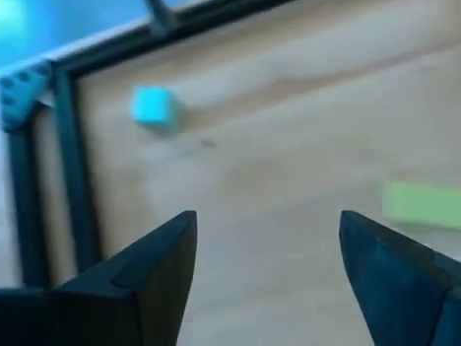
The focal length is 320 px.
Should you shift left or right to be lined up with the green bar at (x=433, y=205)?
Right

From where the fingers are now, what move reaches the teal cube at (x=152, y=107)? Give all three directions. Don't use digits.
Left: ninety-three millimetres / up: eleven millimetres / forward: one hundred ninety-five millimetres

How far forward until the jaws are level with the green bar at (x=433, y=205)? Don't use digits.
One hundred thirty-eight millimetres

